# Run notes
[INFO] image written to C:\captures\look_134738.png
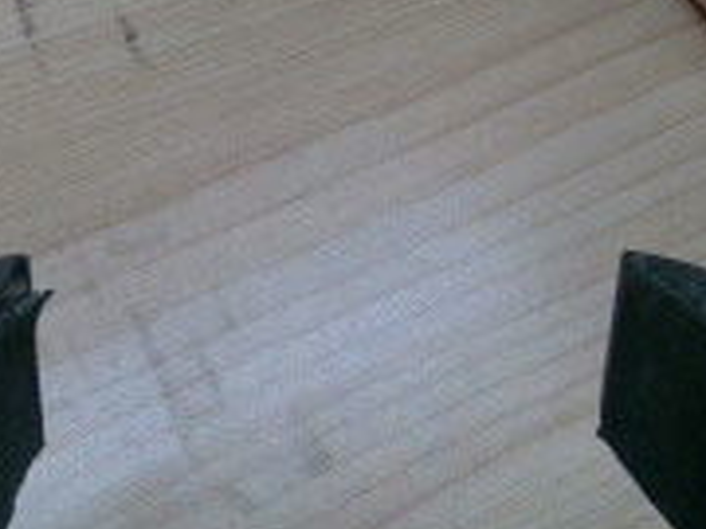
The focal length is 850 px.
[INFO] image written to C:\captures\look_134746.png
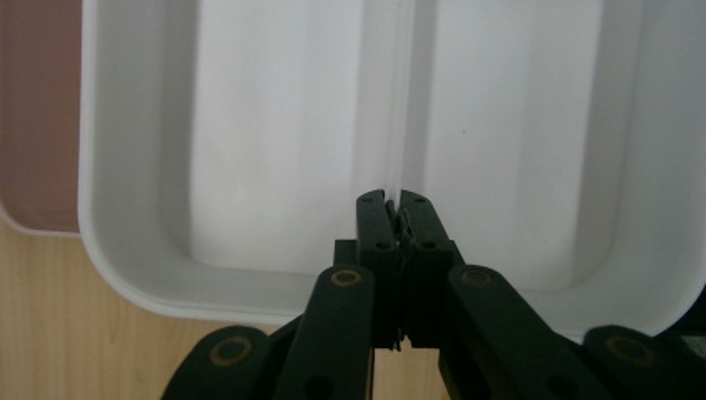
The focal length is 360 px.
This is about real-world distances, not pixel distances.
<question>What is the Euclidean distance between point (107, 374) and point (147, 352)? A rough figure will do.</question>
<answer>roughly 4 centimetres</answer>
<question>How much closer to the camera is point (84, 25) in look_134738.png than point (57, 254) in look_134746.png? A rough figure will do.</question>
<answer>13 centimetres</answer>
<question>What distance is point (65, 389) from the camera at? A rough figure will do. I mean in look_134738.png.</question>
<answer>roughly 16 centimetres</answer>
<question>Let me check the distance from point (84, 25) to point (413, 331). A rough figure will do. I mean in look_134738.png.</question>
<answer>roughly 10 centimetres</answer>
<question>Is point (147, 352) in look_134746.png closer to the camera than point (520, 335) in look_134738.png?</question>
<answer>no</answer>
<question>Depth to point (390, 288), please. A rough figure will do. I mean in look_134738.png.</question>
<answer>roughly 17 centimetres</answer>
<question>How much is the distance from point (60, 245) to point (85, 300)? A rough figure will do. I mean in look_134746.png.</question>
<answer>roughly 5 centimetres</answer>
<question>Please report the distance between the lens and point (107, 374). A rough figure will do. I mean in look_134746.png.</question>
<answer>roughly 32 centimetres</answer>
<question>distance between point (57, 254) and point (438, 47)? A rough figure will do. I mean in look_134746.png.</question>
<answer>roughly 36 centimetres</answer>
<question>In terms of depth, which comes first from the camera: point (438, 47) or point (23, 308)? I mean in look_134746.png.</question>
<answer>point (438, 47)</answer>
